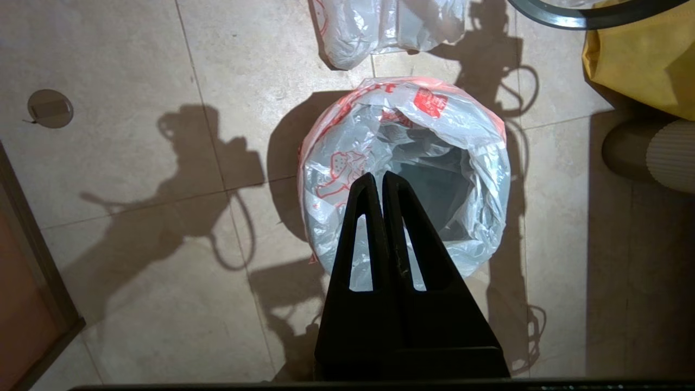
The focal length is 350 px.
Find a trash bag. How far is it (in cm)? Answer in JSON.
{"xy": [430, 117], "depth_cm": 37.8}
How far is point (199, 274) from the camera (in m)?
0.677
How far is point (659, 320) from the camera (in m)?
0.968
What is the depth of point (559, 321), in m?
0.905
